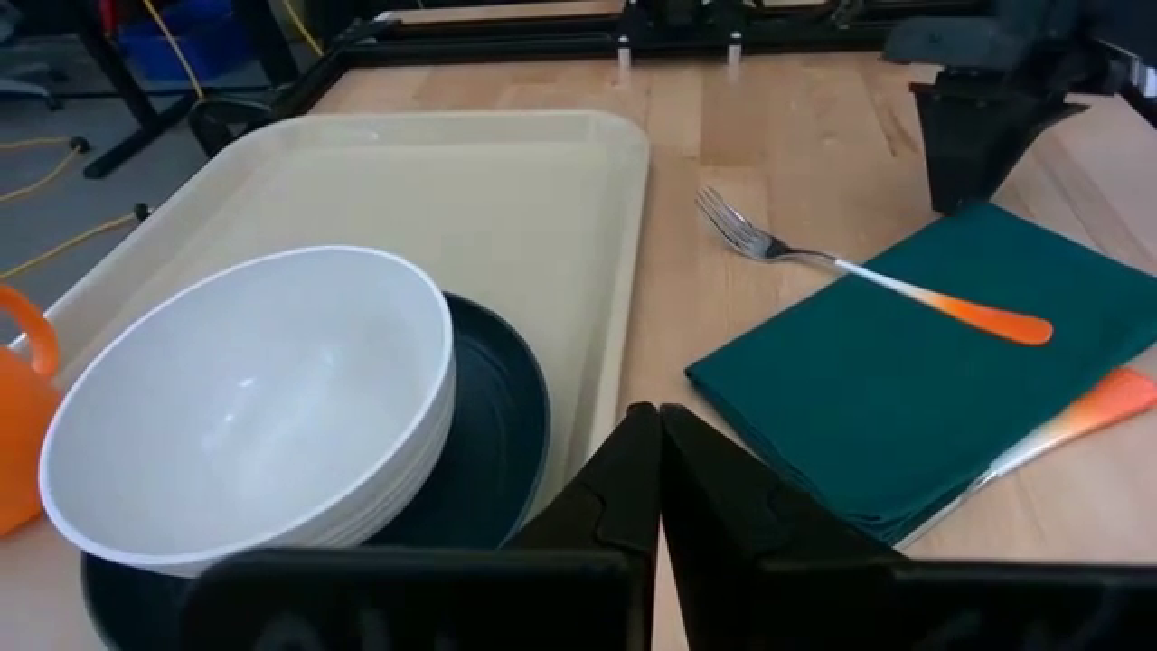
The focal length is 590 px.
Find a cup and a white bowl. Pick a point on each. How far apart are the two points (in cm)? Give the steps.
Cup: at (29, 396), depth ≈ 25.9 cm
White bowl: at (250, 422), depth ≈ 26.3 cm
Offset in the image plane ≈ 9.7 cm
Depth offset = 26.3 - 25.9 = 0.4 cm
Total distance = √(offset in the image plane² + depth offset²) = √(9.7² + 0.4²) = 9.7 cm
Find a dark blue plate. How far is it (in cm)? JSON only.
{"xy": [463, 514], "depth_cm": 24.4}
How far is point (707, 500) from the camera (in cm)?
7.0
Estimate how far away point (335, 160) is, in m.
0.480
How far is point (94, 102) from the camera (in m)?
2.438
